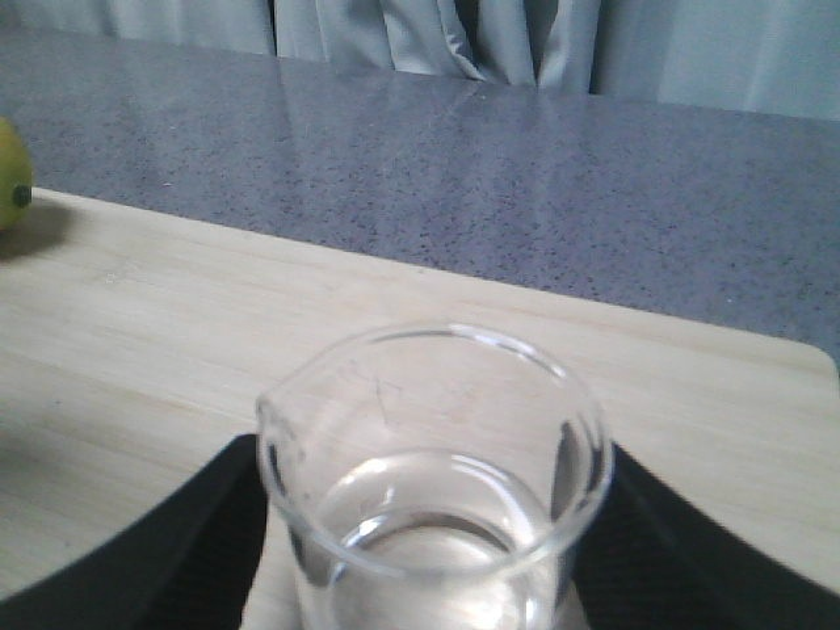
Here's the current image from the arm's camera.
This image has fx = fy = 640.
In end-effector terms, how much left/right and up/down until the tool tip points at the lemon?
151 millimeters left, then 33 millimeters up

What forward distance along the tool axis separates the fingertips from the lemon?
around 148 millimeters

